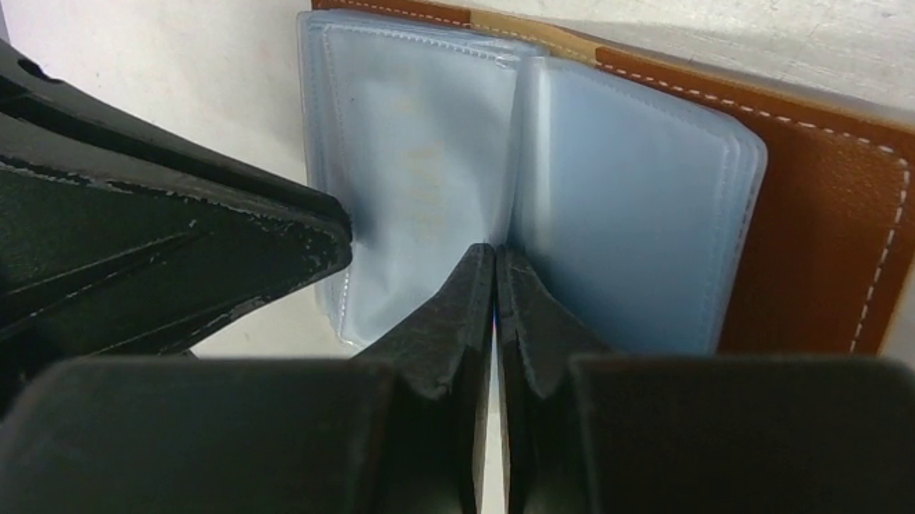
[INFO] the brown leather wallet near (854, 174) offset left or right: Right: 5.9 centimeters
